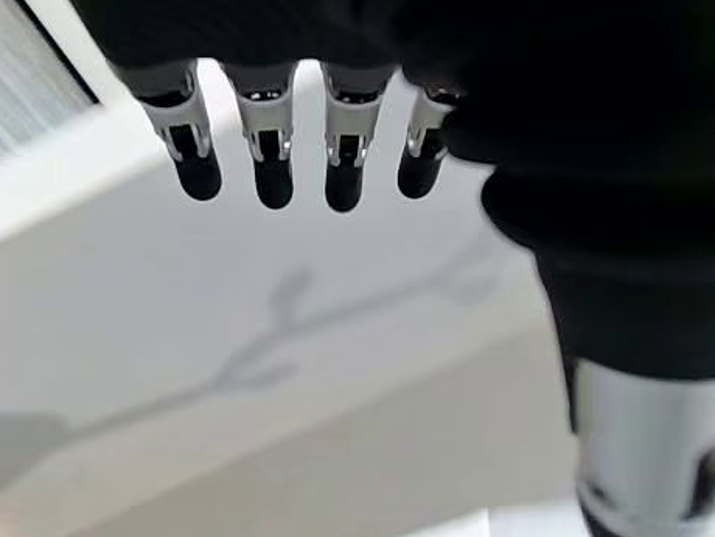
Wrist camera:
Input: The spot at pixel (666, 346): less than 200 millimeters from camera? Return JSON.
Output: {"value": true}
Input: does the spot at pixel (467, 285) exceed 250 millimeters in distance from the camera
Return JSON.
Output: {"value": true}
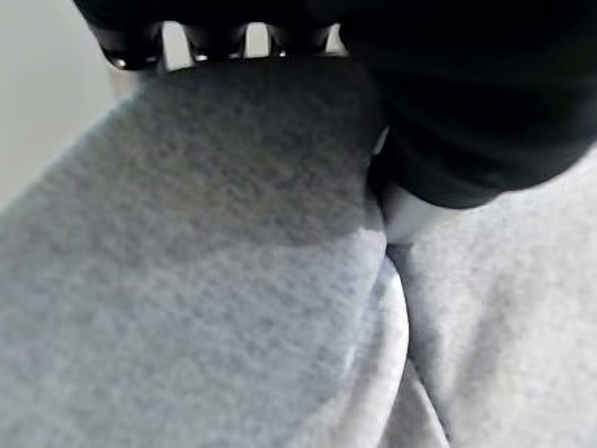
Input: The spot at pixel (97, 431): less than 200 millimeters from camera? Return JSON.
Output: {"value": true}
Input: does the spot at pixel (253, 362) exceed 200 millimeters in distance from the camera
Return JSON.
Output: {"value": false}
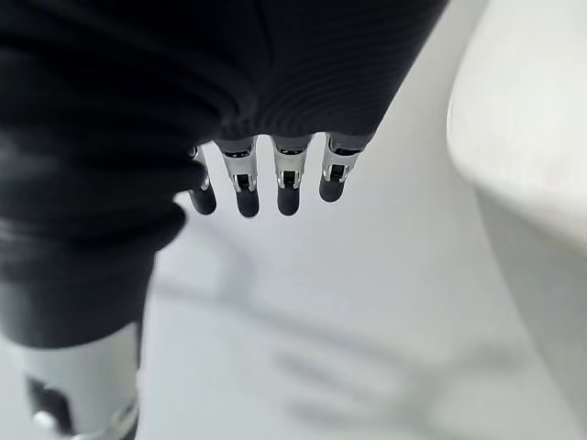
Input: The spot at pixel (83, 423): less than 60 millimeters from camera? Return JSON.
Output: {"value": false}
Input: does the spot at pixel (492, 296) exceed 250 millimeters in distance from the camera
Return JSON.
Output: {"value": true}
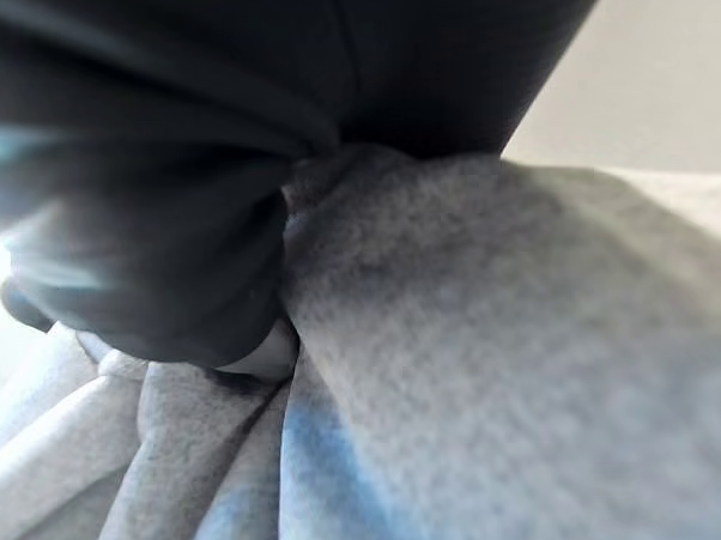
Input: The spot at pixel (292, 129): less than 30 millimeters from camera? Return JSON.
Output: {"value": false}
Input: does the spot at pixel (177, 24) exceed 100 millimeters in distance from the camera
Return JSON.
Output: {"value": false}
